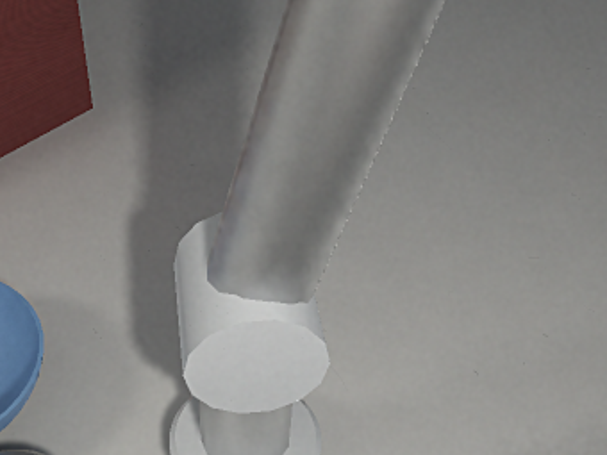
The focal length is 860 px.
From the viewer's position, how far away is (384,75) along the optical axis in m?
0.344

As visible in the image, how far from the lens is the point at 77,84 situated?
0.827 m

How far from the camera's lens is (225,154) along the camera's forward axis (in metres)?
0.813

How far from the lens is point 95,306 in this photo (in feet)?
2.164
